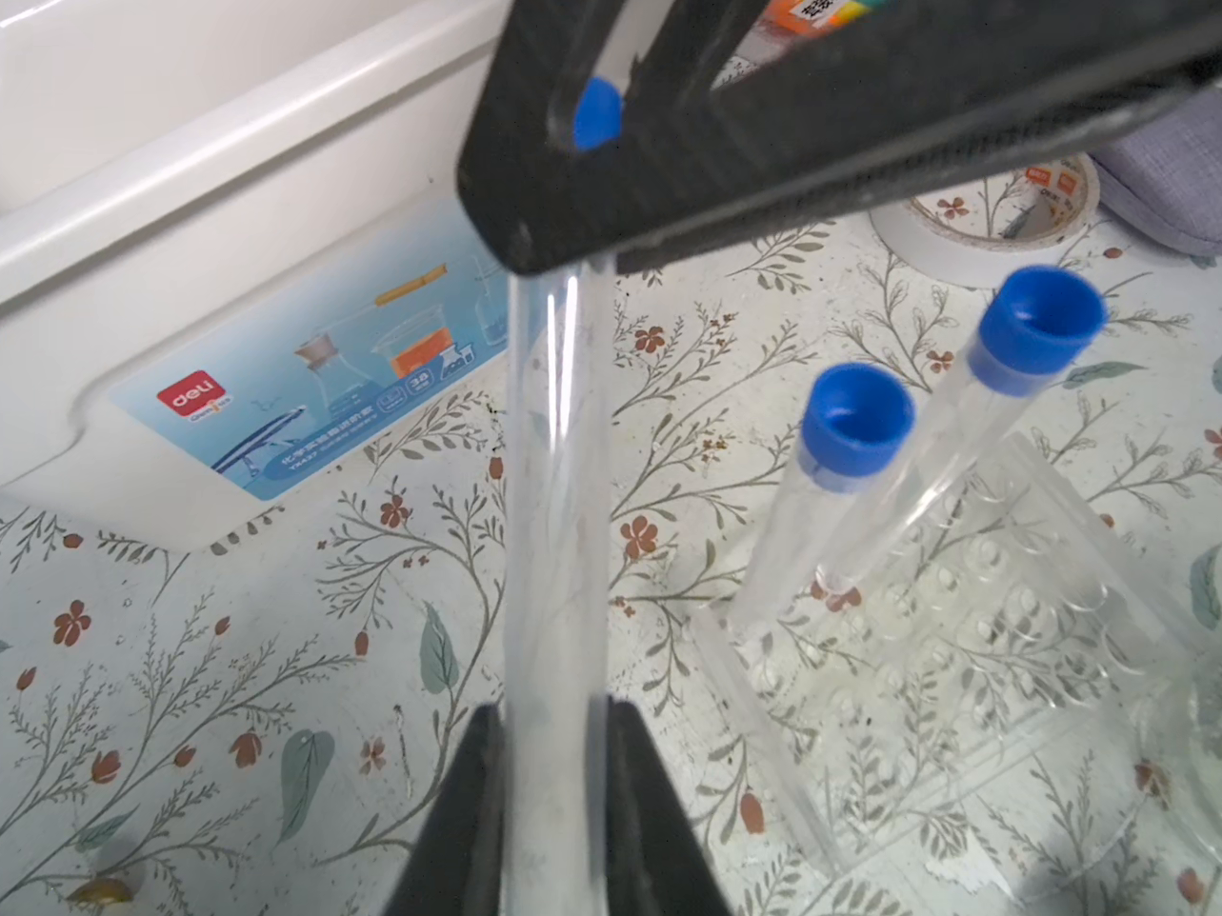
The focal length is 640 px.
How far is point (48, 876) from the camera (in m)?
0.23
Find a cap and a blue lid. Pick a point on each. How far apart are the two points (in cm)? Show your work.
Cap: at (1043, 319), depth ≈ 11.0 cm
Blue lid: at (859, 407), depth ≈ 10.5 cm
Gap in the image plane ≈ 3.7 cm
Depth gap = 11.0 − 10.5 = 0.5 cm
Total distance = √(gap in the image plane² + depth gap²) = √(3.7² + 0.5²) = 3.7 cm
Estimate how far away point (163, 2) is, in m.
0.30
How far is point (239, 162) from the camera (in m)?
0.14
